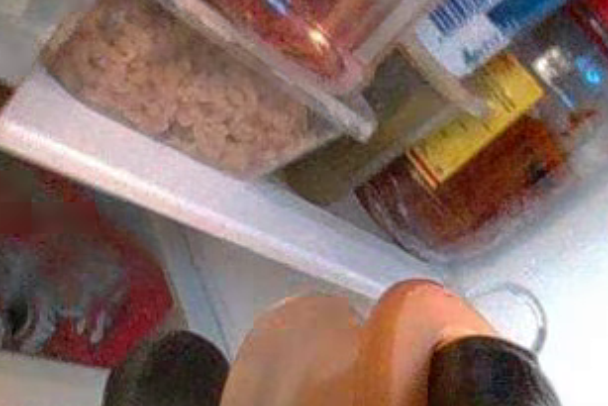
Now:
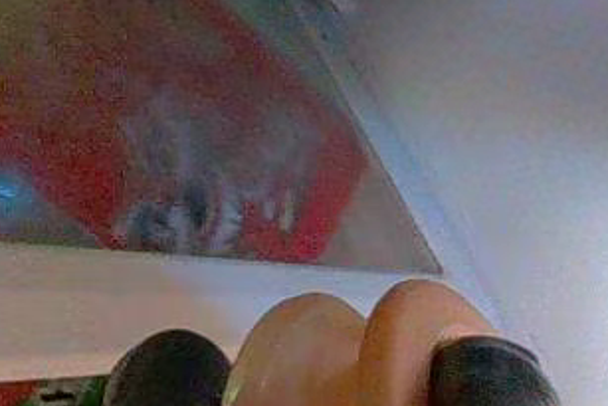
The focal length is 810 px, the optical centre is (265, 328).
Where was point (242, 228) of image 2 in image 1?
[53, 337]
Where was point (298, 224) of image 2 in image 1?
[106, 339]
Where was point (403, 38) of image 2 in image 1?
hidden
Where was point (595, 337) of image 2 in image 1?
out of view
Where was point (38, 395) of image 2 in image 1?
out of view
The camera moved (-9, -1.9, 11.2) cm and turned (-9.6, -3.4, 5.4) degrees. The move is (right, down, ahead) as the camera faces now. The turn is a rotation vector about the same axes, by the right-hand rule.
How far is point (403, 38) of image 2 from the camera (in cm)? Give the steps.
In image 1: hidden, so can't triangulate
Depth ≈ 41.1 cm
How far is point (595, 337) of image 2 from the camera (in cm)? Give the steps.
In image 1: out of view, so can't triangulate
Depth ≈ 36.5 cm
